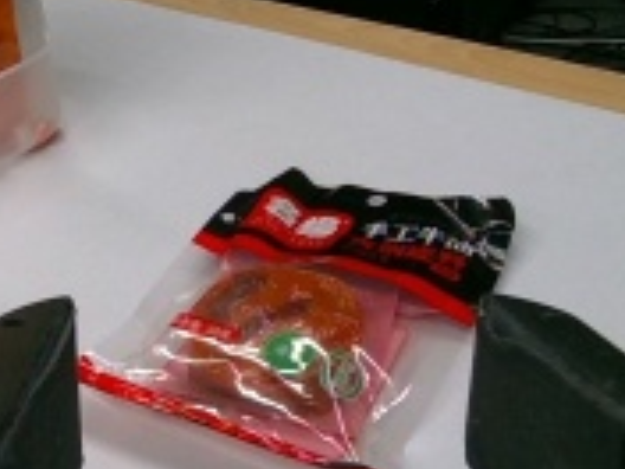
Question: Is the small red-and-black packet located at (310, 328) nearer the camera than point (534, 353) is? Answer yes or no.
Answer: no

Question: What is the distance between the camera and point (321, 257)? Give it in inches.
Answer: I'd say 11.6 inches.

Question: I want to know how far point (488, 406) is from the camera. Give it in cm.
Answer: The depth is 9.7 centimetres.

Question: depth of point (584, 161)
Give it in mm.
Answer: About 360 millimetres.

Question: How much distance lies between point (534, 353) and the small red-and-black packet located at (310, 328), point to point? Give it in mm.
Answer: Straight line: 172 millimetres.

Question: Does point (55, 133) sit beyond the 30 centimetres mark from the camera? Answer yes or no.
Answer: yes

